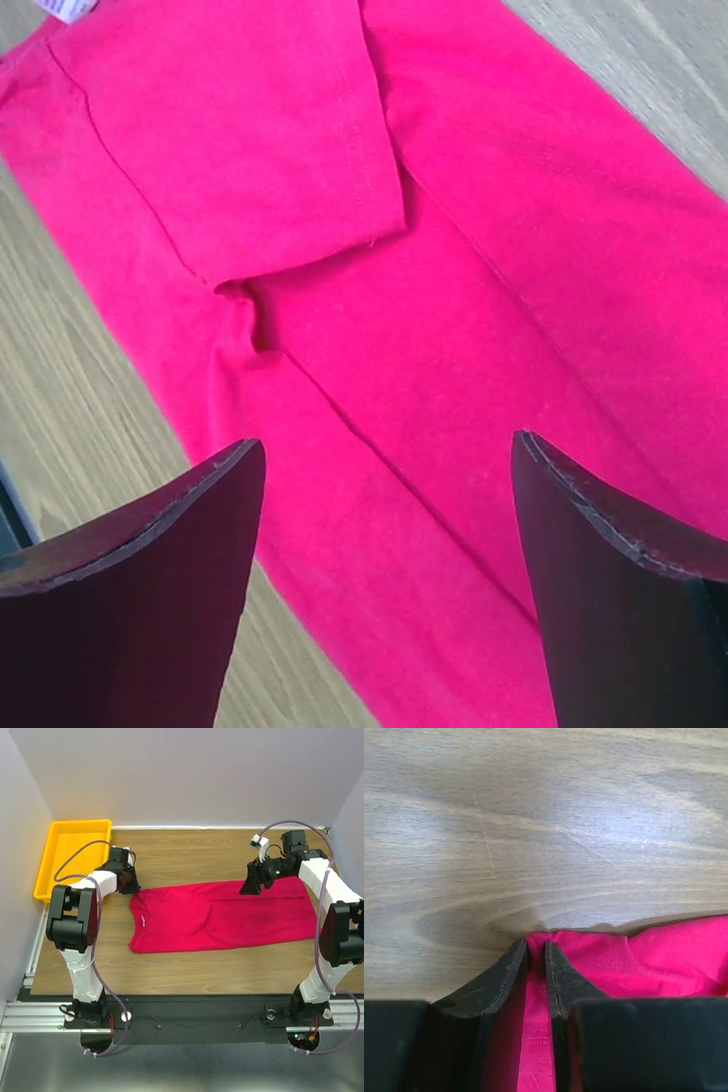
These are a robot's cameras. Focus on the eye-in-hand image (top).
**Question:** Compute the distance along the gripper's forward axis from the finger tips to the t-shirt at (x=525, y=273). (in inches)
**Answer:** Still 4 in.

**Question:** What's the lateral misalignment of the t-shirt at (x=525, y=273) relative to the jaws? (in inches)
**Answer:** For the t-shirt at (x=525, y=273): 2 in right.

